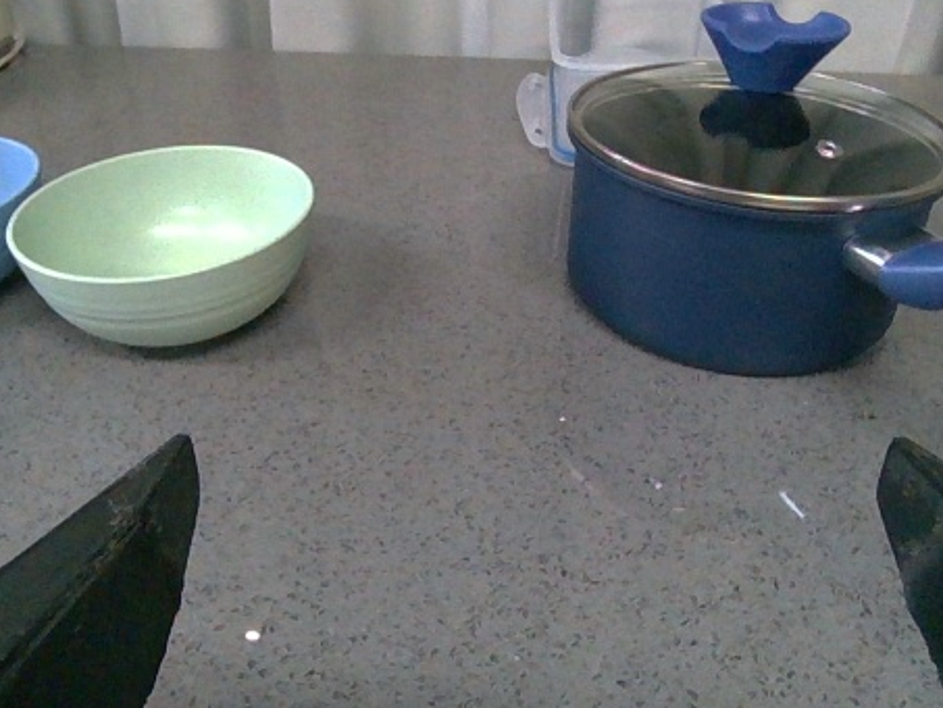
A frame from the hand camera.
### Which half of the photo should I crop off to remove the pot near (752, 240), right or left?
Right

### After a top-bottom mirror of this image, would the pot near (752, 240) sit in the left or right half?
Right

